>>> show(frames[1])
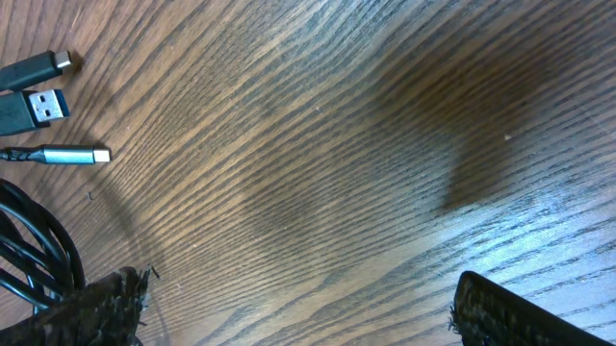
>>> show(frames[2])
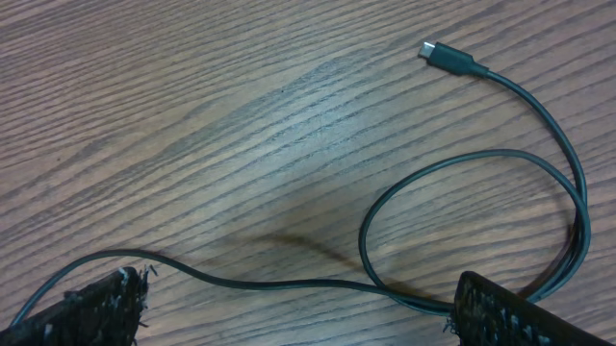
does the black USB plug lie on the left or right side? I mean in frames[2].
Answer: Right
